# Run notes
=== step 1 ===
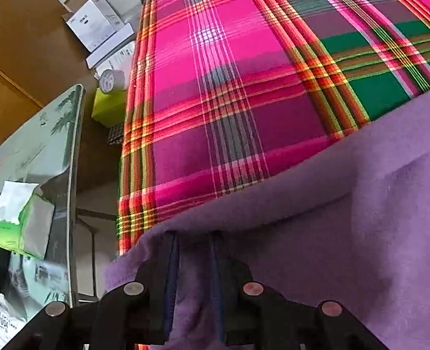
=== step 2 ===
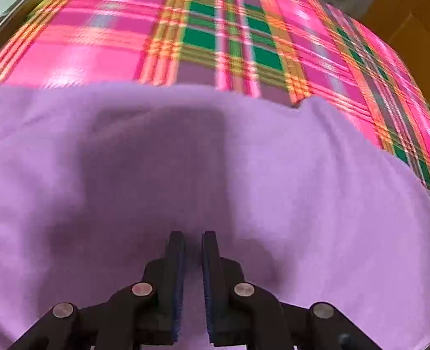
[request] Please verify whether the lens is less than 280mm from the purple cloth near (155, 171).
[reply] Yes
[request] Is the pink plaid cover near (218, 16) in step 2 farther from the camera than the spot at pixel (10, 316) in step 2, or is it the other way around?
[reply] The pink plaid cover near (218, 16) in step 2
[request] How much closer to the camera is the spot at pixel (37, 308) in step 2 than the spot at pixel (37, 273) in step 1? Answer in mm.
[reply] 240mm
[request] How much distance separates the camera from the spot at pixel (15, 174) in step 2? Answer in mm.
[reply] 104mm
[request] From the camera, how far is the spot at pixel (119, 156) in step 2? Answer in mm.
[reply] 126mm
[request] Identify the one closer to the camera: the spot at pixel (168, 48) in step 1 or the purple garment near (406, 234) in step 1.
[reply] The purple garment near (406, 234) in step 1
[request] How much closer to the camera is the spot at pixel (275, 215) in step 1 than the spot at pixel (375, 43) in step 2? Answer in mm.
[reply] 349mm
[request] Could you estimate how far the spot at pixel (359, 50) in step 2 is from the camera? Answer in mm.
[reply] 386mm
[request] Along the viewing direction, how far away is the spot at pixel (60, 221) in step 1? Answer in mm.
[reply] 351mm
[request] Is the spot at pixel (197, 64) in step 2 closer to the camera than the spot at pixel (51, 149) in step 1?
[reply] Yes
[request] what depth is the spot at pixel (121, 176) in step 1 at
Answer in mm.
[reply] 180mm
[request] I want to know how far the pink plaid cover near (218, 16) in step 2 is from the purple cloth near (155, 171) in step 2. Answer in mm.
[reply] 241mm
